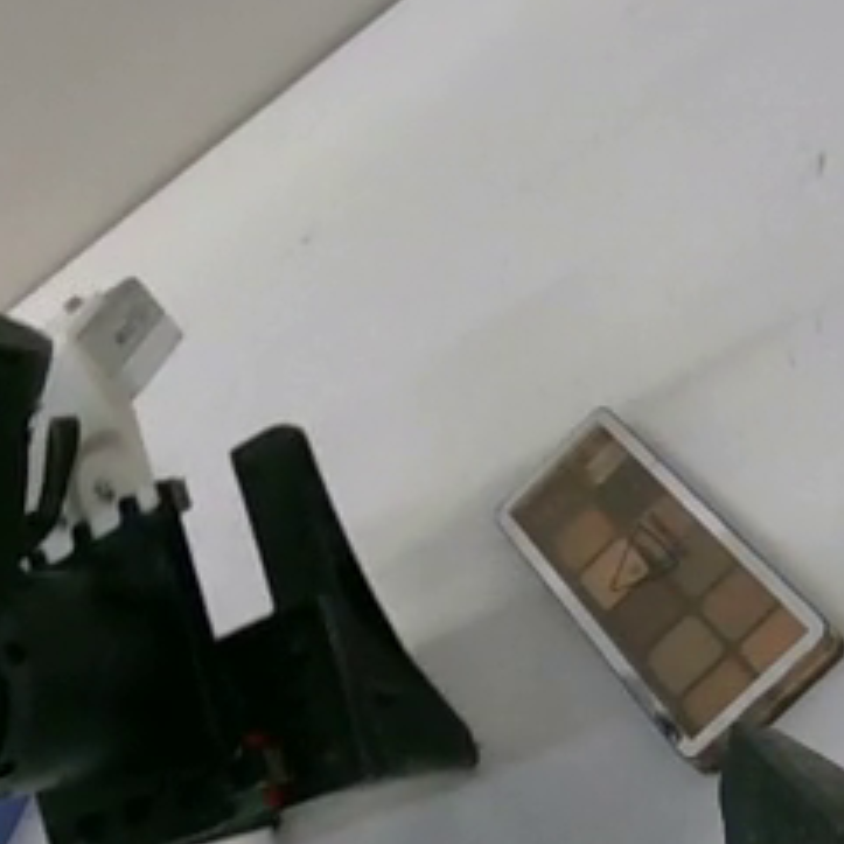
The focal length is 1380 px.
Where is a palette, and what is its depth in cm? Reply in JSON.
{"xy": [702, 628], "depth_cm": 38.2}
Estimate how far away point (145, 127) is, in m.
0.80
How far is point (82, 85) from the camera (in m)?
0.78
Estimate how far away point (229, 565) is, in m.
0.57
